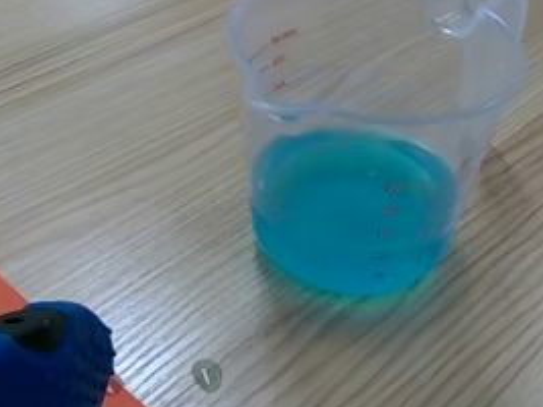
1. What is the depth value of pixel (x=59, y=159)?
34.5 cm
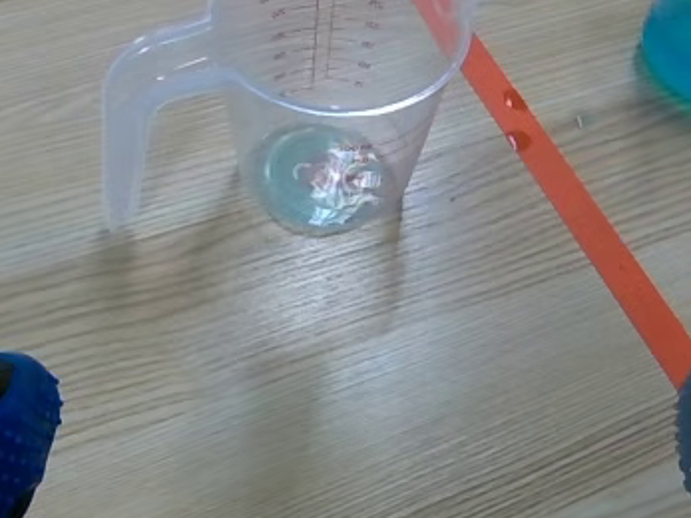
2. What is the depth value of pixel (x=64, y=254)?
32.8 cm
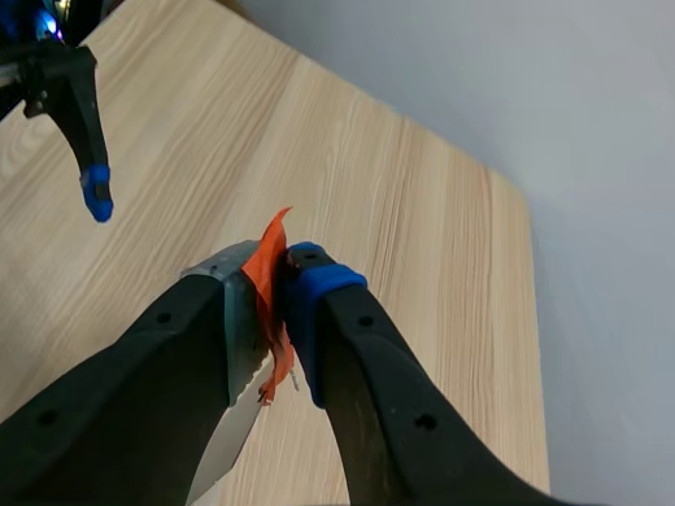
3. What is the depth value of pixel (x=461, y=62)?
76.1 cm
